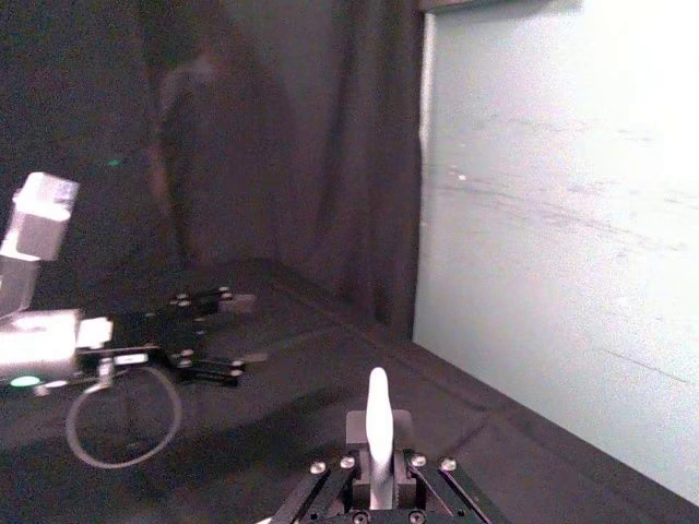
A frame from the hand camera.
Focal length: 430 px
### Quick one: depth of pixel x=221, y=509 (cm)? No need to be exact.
36

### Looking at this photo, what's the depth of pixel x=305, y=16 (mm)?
767

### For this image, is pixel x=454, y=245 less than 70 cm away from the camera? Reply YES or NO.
NO

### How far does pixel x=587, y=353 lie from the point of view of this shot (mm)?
724

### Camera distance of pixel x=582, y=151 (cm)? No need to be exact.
66

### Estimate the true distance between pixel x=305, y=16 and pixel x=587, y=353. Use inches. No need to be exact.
30

